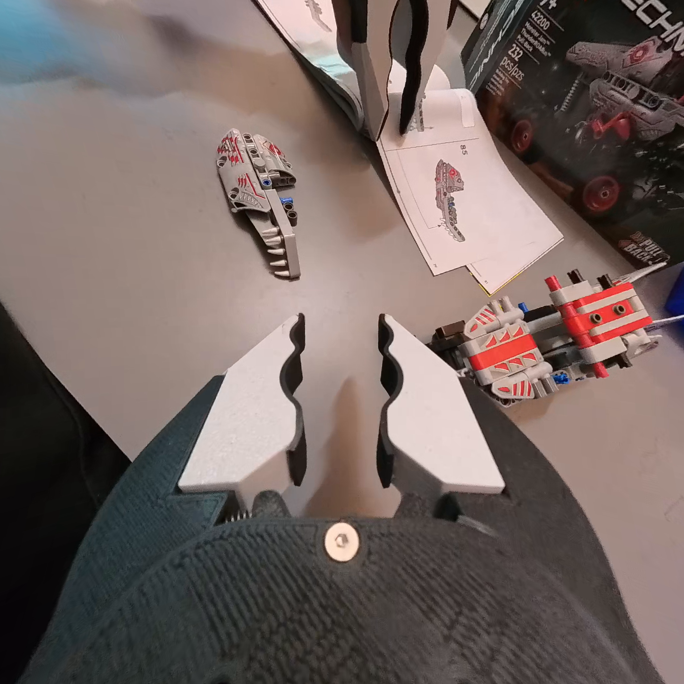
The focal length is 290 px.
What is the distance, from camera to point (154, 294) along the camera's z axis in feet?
0.610

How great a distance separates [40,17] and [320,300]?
1.012 feet

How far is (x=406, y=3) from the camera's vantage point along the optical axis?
205mm

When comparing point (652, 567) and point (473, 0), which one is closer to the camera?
point (652, 567)

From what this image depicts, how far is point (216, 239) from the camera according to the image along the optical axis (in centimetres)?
20.6

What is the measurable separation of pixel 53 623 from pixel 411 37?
1.078 ft

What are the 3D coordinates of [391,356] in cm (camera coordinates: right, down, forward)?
(1.8, 0.5, 10.2)

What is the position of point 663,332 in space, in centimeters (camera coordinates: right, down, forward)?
(32.3, -1.0, 28.8)

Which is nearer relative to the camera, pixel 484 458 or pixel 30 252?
pixel 484 458

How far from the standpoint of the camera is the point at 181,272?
0.194m

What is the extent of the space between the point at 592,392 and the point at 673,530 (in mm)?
116

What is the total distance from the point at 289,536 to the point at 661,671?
1.068ft

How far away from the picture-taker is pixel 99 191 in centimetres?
19.6

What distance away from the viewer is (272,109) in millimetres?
251

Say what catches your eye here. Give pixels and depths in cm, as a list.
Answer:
- dark set box (592,92): 24.4 cm
- booklet (462,192): 27.5 cm

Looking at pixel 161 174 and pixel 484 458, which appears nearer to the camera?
pixel 484 458

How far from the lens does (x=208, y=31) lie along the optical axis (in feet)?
0.844

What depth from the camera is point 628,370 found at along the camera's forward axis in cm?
26.2
